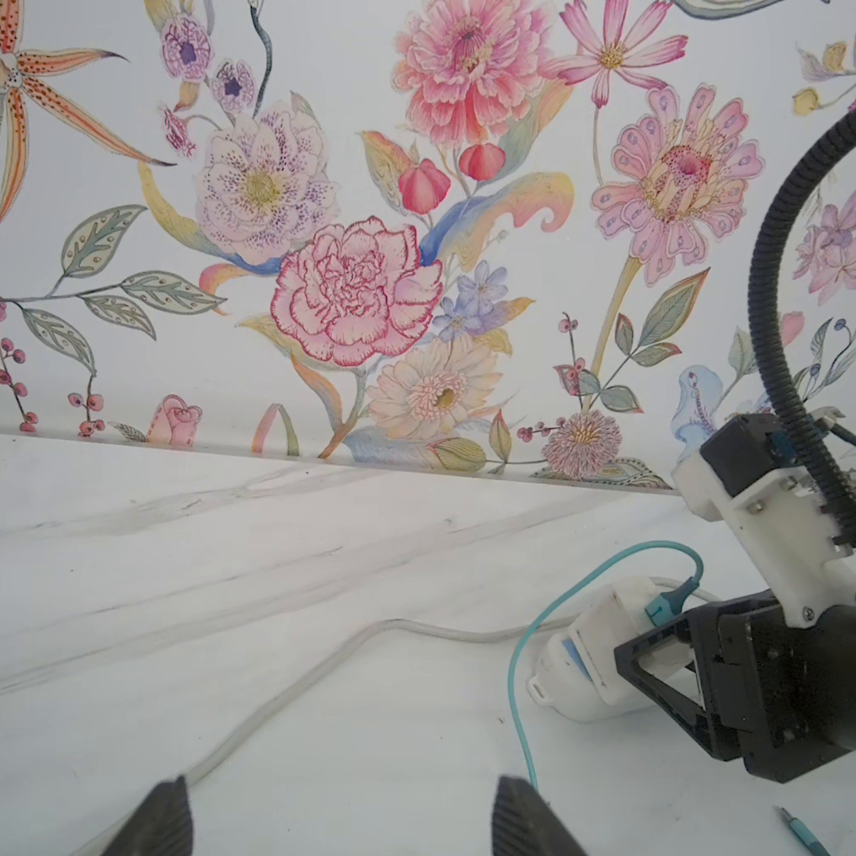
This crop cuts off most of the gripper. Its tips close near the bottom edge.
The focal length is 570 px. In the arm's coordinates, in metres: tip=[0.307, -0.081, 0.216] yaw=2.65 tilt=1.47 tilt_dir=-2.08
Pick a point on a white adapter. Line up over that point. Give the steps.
White adapter: at (575, 682)
Spot straight below the gripper: below the picture
Gap right in the picture ≈ 0.175 m
Gap up in the picture ≈ 0.186 m
Picture right, in the arm's axes = (cos(yaw), sin(yaw)) = (cos(2.65), sin(2.65)) = (-0.882, 0.472)
Picture up, in the arm's axes = (-sin(yaw), cos(yaw)) = (-0.472, -0.882)
Move = gap right × picture right + gap up × picture up = 0.175 × (-0.882, 0.472) + 0.186 × (-0.472, -0.882) = (-0.242, -0.081) m
New position = tip + move = (0.307, -0.081) + (-0.242, -0.081) = (0.065, -0.162) m
Length of the move = √((-0.242)² + (-0.081)²) = 0.255 m
Lined up already (within 0.02 m)? 0.255 ≥ 0.02, so no
